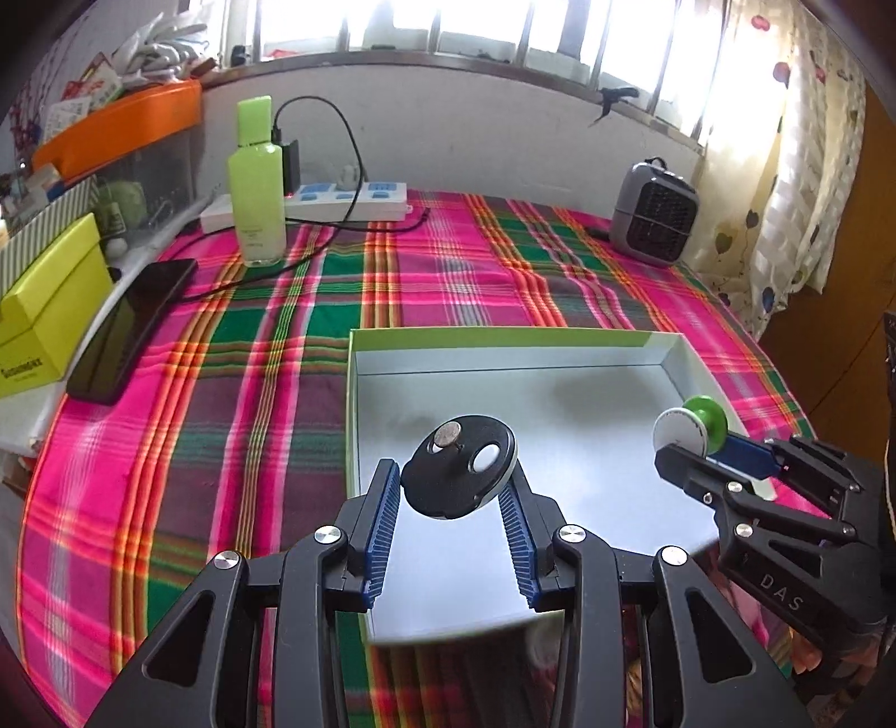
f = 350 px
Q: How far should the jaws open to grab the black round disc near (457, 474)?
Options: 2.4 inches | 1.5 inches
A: 1.5 inches
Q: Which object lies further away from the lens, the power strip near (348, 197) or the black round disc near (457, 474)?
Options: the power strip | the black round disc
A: the power strip
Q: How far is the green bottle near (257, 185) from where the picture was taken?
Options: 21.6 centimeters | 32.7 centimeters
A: 21.6 centimeters
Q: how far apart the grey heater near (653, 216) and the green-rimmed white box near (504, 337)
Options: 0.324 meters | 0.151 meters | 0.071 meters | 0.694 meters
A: 0.324 meters
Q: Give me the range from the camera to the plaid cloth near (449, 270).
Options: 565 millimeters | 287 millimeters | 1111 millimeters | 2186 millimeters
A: 287 millimeters
